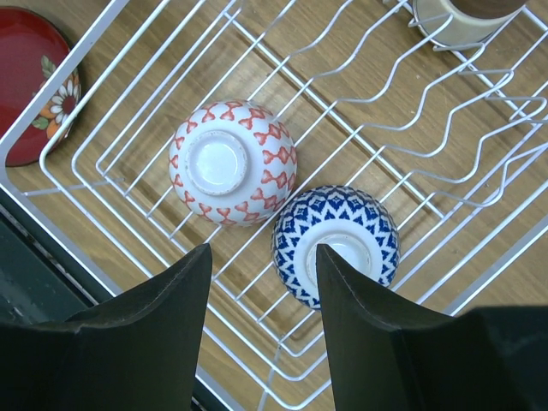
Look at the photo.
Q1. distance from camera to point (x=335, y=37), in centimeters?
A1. Roughly 31.9 cm.

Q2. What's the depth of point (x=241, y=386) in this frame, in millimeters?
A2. Roughly 355 mm.

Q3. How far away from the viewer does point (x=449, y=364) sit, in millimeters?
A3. Roughly 41 mm.

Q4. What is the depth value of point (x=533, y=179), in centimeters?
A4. Roughly 31.0 cm.

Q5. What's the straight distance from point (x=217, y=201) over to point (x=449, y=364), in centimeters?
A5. Roughly 22.9 cm.

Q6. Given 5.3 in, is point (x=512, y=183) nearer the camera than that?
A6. No.

